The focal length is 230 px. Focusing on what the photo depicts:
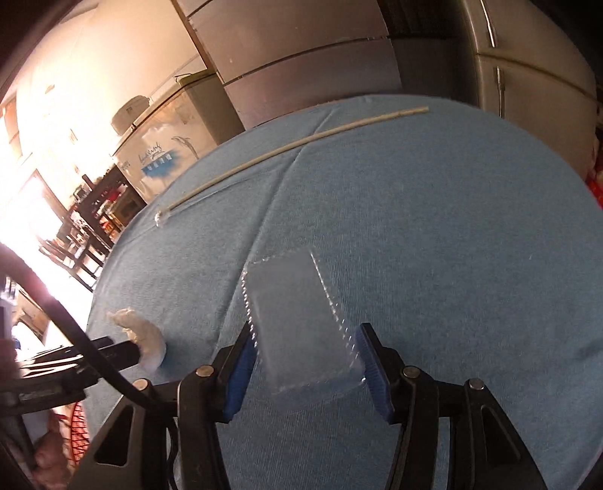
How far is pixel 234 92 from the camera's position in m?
0.611

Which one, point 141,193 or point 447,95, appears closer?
point 447,95

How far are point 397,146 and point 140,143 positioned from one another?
144.8 centimetres

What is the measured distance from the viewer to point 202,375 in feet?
0.241

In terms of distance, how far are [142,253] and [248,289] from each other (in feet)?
1.071

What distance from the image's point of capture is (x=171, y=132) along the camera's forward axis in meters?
0.887

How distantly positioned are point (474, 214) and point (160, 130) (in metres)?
1.343

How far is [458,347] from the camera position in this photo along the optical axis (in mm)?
114

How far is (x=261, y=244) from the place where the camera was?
228 millimetres

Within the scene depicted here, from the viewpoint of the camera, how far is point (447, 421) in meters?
0.089

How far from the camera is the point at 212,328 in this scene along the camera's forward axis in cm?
18.5

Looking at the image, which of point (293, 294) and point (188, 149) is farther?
point (188, 149)

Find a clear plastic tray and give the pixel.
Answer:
[298, 320]

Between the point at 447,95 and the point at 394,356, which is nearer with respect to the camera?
the point at 394,356

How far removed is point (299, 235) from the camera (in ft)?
0.713

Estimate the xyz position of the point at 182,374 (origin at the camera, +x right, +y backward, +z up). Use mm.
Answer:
(-106, -165, -94)

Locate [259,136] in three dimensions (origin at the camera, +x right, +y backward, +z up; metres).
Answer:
(-0.110, -0.482, 0.311)

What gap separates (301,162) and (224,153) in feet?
0.948
